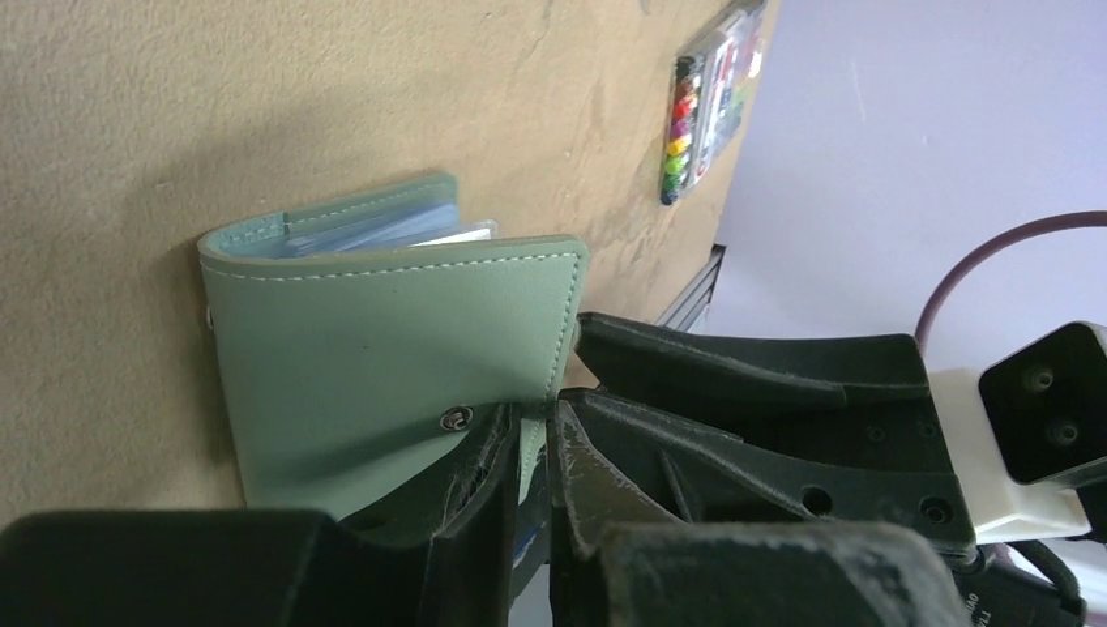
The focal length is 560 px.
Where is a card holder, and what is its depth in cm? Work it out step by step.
Location: (371, 338)
Edge pixels: (223, 386), (578, 299)
Size in the image = sqrt((578 - 223)**2 + (386 - 299)**2) = 366 px
Physical size ~ 7.6 cm
Depth = focal length * physical size / size in the image = 560 * 7.6 / 366 = 11.6 cm
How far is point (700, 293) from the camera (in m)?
0.645
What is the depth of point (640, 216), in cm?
35.2
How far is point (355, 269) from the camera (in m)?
0.107
